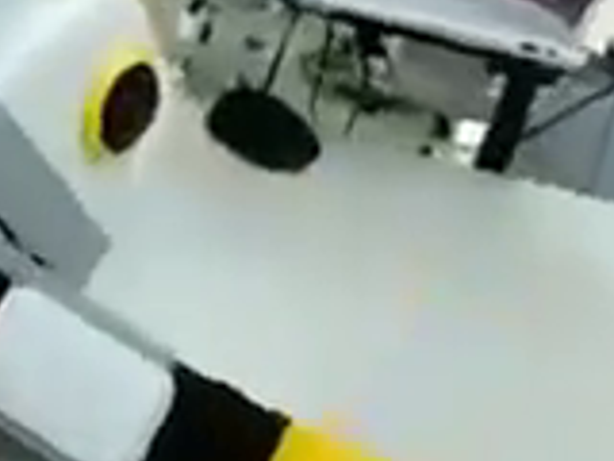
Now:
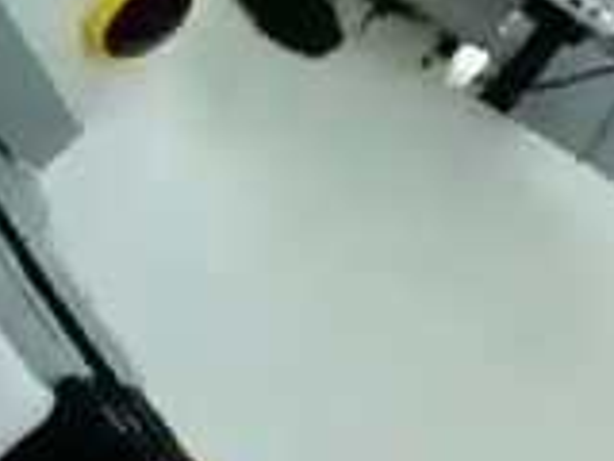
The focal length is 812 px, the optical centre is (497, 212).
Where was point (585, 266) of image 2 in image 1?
[608, 288]
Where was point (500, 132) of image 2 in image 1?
[496, 187]
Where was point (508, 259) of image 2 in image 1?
[529, 300]
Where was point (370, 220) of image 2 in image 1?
[385, 299]
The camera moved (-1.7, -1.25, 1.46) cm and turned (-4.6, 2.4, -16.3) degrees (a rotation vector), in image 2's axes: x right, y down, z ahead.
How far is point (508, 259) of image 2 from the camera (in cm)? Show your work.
In image 1: (529, 300)
Lens distortion: small
Without the rotation = (529, 300) rotated by (4.6, -2.4, 16.3) degrees = (479, 236)
Shift in x = 479 - 508 = -29 px
Pixels from centre = 479 - 497 = -18 px
Depth = (focal length × move right - pixels from centre × move ahead) / shift = (812 × (-1.7) - (-18) × 1.46) / (-29) = (-1380.4 - (-26.28)) / (-29) = -1354.12 / (-29) = 46.7 cm
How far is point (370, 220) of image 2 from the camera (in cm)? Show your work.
In image 1: (385, 299)
Lens distortion: small
Without the rotation = (385, 299) rotated by (4.6, -2.4, 16.3) degrees = (340, 195)
Shift in x = 340 - 370 = -30 px
Pixels from centre = 340 - 497 = -157 px
Depth = (focal length × move right - pixels from centre × move ahead) / shift = (812 × (-1.7) - (-157) × 1.46) / (-30) = (-1380.4 - (-229.22)) / (-30) = -1151.18 / (-30) = 38.4 cm
